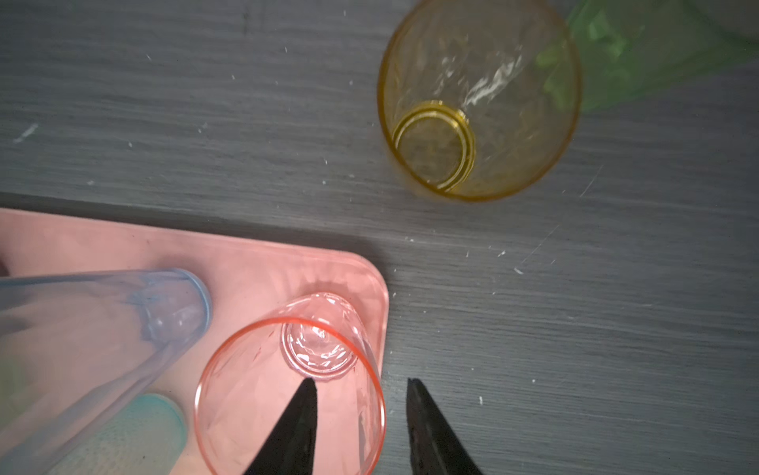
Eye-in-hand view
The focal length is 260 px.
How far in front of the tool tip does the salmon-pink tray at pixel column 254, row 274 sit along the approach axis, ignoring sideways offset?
Around 11.0 cm

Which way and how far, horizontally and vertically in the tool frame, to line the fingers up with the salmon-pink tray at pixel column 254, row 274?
8.3 cm to the left, 2.7 cm down

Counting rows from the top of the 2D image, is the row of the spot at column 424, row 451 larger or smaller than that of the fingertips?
Larger

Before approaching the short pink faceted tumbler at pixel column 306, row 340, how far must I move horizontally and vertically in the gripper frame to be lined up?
4.3 cm to the left, 7.1 cm down

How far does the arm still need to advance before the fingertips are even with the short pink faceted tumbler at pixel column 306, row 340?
Around 9.0 cm

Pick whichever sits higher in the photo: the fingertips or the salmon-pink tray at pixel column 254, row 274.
The salmon-pink tray at pixel column 254, row 274

